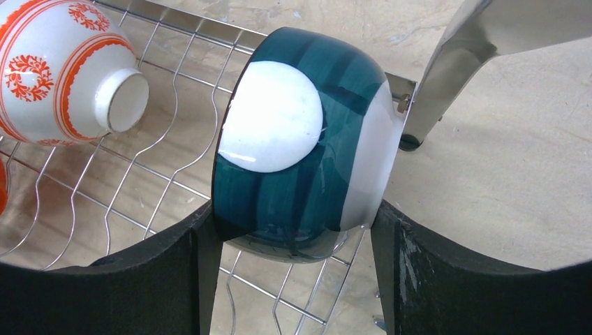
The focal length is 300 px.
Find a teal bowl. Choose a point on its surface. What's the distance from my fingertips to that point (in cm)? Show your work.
Where the fingertips would meet: at (298, 203), depth ≈ 15.0 cm
Teal bowl: at (300, 139), depth ≈ 10.6 cm
Ahead = object depth − fingertip depth = 10.6 − 15.0 = -4.4 cm
Right of the fingertips ≈ 0.1 cm
Down from the fingertips ≈ -2.7 cm
Straight-line distance = √(ahead² + right² + down²) = √((-4.4)² + 0.1² + (-2.7)²) = 5.2 cm
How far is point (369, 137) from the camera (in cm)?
11.2
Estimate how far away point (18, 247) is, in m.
0.298
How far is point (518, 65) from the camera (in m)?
0.251
